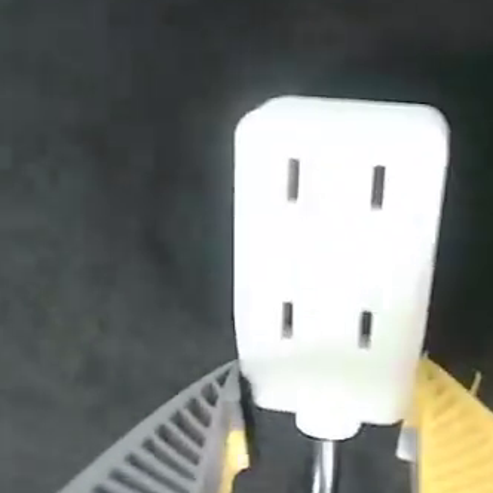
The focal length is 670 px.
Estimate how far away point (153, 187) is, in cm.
13.8
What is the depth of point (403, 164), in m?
0.10
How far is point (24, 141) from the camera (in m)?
0.14
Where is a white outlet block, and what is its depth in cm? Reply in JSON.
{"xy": [339, 177], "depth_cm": 9.9}
